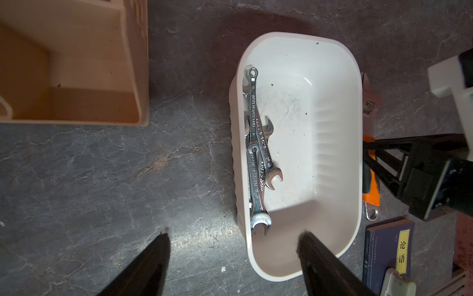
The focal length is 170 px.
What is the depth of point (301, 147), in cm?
25.9
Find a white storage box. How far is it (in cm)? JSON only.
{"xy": [307, 128], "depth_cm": 26.0}
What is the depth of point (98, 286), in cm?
18.3
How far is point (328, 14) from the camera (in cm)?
26.2
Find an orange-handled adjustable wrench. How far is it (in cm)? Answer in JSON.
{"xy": [370, 197], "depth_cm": 25.5}
